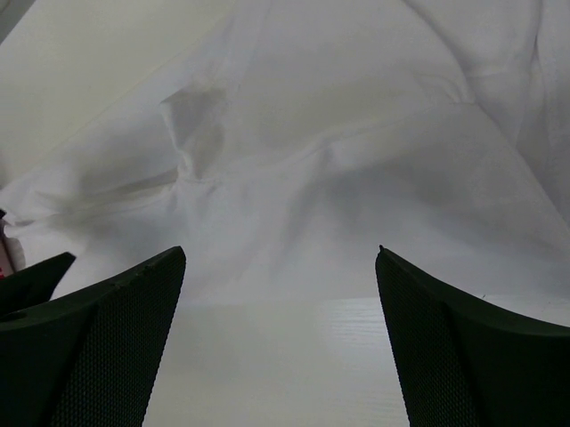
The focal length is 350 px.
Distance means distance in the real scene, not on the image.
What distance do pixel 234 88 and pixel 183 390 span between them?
0.987 feet

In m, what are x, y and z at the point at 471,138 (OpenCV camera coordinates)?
(0.089, -0.036, 0.173)

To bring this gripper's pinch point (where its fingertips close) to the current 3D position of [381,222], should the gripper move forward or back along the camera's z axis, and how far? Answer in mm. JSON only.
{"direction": "forward", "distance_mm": 58}

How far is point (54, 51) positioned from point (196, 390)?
1.159ft

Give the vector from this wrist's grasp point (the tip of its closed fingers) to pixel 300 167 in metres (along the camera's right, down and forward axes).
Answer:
(0.011, -0.047, 0.075)

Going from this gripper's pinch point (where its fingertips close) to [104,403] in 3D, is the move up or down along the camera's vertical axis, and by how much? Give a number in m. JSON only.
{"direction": "down", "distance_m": 0.030}

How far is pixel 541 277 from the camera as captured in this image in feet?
0.57

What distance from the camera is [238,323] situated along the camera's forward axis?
0.944ft

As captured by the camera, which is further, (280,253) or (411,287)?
(280,253)

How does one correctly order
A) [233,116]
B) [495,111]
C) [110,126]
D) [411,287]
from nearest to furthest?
[411,287] < [495,111] < [233,116] < [110,126]

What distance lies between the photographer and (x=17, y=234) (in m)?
0.46

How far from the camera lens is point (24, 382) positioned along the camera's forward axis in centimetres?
6.2

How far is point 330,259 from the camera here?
0.23 metres

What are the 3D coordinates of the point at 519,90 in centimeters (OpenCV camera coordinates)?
(10.5, -5.6, 16.0)

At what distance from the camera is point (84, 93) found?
0.32 metres

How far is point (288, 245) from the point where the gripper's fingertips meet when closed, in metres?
0.10

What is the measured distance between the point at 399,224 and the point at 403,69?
0.277ft

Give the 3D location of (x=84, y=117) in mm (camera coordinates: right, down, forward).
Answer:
(-197, -88, 326)

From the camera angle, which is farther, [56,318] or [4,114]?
[4,114]

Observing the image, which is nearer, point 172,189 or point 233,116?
point 233,116

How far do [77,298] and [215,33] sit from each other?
0.20 meters

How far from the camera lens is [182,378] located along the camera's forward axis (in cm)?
34.9

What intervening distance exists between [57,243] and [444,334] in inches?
17.99

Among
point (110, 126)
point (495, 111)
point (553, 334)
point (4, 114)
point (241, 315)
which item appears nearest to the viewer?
point (553, 334)

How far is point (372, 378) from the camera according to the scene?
23.7cm

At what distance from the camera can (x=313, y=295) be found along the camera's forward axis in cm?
24.4
